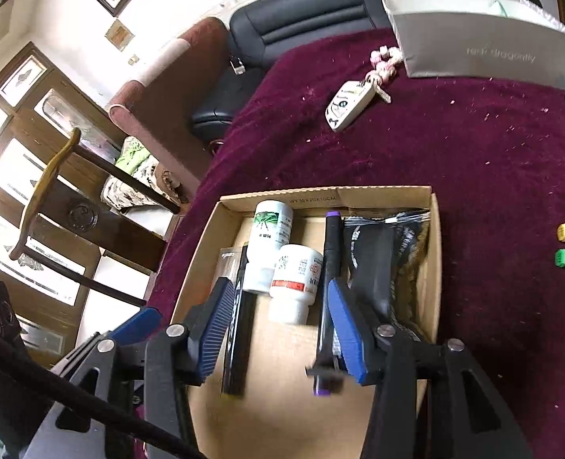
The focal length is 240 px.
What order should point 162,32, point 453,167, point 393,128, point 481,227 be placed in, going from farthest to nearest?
point 162,32
point 393,128
point 453,167
point 481,227

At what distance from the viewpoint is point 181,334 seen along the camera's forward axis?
74 millimetres

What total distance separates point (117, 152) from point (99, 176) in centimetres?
46.0

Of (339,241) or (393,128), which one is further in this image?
(393,128)

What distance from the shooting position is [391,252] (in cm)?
13.3

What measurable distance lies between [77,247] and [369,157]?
9.594 ft

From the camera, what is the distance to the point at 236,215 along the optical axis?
261 mm

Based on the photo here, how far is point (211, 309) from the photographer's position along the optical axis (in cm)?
9.1

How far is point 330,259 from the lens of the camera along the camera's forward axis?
0.584 ft

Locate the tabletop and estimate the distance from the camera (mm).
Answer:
[470,153], 171 mm

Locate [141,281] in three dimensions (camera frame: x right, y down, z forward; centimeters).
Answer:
(-104.2, 38.7, 156.5)

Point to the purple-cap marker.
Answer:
[327,300]

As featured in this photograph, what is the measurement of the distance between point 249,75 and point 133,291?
5.541 feet

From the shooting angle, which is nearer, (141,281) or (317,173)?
(317,173)

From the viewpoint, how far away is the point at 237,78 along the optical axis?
1131mm

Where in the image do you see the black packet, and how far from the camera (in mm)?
[375, 268], 129 mm

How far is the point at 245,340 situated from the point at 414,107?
11.70 inches

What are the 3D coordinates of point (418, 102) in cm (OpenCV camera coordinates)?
(15.9, -14.6, 22.4)

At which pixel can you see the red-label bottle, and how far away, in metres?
[296,282], 0.165 metres

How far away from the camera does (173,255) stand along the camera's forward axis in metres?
0.290

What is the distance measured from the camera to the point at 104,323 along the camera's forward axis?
5.338 feet
